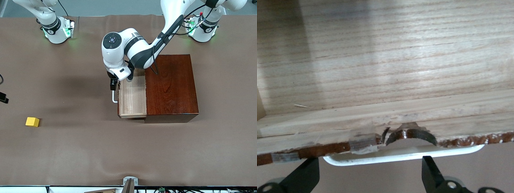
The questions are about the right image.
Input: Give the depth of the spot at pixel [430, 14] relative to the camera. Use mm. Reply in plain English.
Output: The camera sees the spot at pixel [430, 14] at a depth of 171 millimeters.
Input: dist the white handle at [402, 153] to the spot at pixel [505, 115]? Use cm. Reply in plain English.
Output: Between the white handle at [402, 153] and the spot at pixel [505, 115], the distance is 9.8 centimeters.
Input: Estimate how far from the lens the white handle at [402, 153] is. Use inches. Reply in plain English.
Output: The distance from the camera to the white handle at [402, 153] is 7.1 inches.
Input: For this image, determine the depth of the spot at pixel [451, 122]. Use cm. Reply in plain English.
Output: Measured from the camera, the spot at pixel [451, 122] is 14.7 centimeters away.
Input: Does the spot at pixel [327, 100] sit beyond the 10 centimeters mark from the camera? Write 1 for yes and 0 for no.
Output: 1
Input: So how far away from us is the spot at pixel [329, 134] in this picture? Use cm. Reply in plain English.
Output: Seen from the camera, the spot at pixel [329, 134] lies at a depth of 14.7 centimeters.
